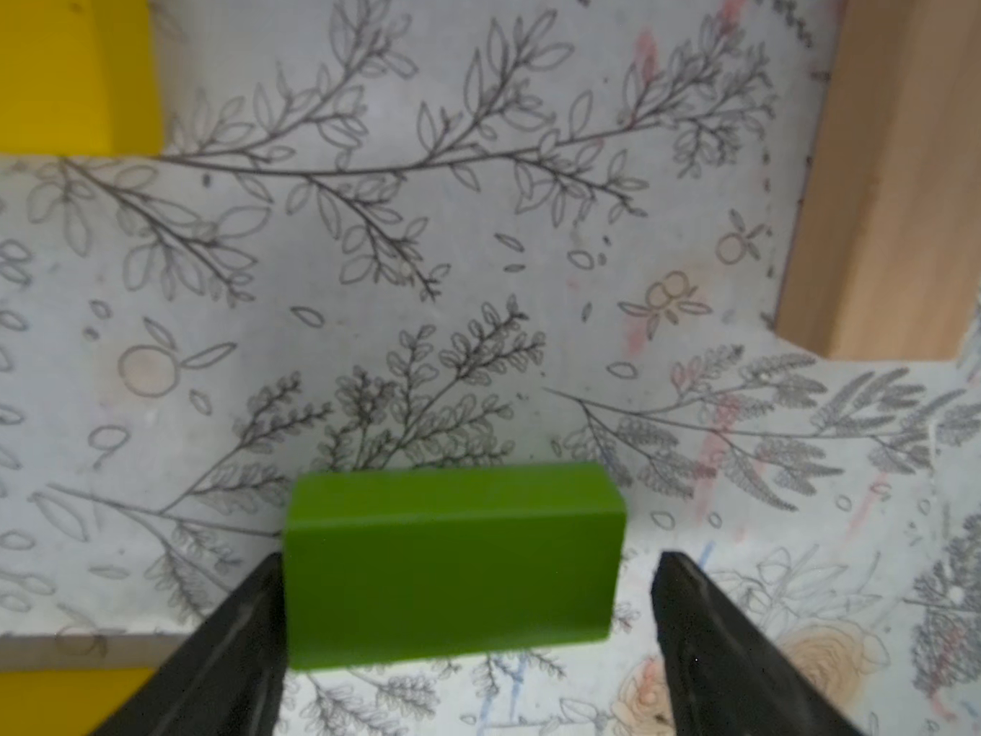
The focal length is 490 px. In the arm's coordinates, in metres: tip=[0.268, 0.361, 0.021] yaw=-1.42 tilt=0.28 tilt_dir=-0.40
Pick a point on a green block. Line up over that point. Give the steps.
Green block: pixel (432, 560)
Going straight down, the gripper lands at: (479, 579)
Offset right in the picture: about -0.009 m
Offset up in the picture: about 0.012 m
Picture right, in the arm's axes = (cos(yaw), sin(yaw)) = (cos(-1.42), sin(-1.42)) = (0.150, -0.989)
Picture up, in the arm's axes = (-sin(yaw), cos(yaw)) = (0.989, 0.150)
Move = offset right * picture right + offset up * picture up = -0.009 * (0.150, -0.989) + 0.012 * (0.989, 0.150) = (0.011, 0.011) m
Goal = tip + move = (0.268, 0.361) + (0.011, 0.011) = (0.279, 0.372) m
Length of the move = sqrt(0.011^2 + 0.011^2) = 0.016 m
Lined up to begin with (within 0.02 m)? 0.016 < 0.02, so yes
